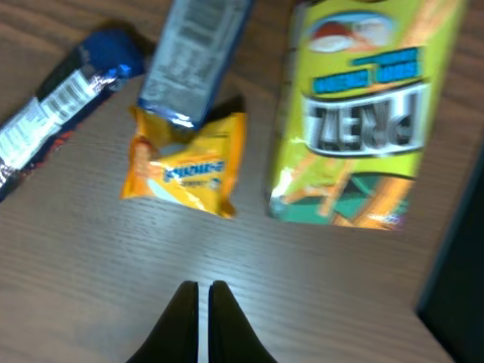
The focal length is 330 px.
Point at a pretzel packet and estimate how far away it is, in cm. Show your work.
Position in the image: (364, 111)
Opposite edges: (283, 96), (431, 119)
Apparent span = √((431 - 283)² + (119 - 96)²) = 150 px
True span ≈ 7.9 cm
Depth = focal length × true span / apparent span = 330 × 7.9 / 150 = 17.4 cm
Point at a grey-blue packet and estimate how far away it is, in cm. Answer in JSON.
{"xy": [194, 55], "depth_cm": 17.5}
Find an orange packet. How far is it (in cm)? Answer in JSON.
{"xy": [183, 167], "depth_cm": 18.4}
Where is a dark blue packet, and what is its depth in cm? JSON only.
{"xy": [48, 111], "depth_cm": 18.4}
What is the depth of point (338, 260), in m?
0.234
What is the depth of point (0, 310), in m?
0.268
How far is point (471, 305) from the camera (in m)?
0.192
